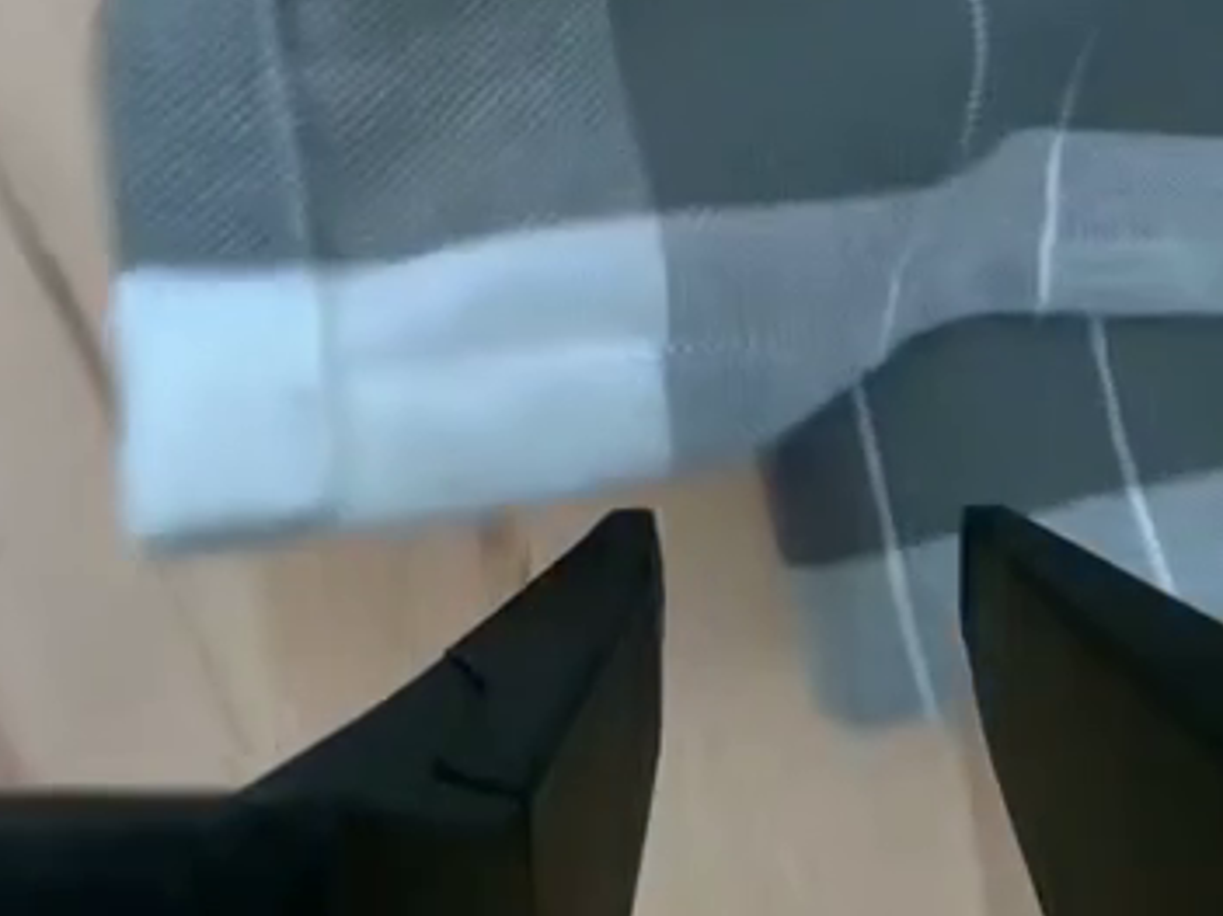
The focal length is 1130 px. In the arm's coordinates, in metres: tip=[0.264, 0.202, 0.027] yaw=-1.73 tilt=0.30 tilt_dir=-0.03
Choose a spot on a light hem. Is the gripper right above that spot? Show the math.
Light hem: pixel (409, 398)
Spot straight below the gripper: (812, 511)
Offset right in the picture ≈ -0.038 m
Offset up in the picture ≈ 0.017 m
Picture right, in the arm's axes = (cos(yaw), sin(yaw)) = (cos(-1.73), sin(-1.73)) = (-0.159, -0.987)
Picture up, in the arm's axes = (-sin(yaw), cos(yaw)) = (0.987, -0.159)
Move = offset right × picture right + offset up × picture up = -0.038 × (-0.159, -0.987) + 0.017 × (0.987, -0.159) = (0.023, 0.035) m
Target = tip + move = (0.264, 0.202) + (0.023, 0.035) = (0.287, 0.237) m
Distance to move = √(0.023² + 0.035²) = 0.042 m
Lined up (within 0.02 m)? 0.042 ≥ 0.02, so no
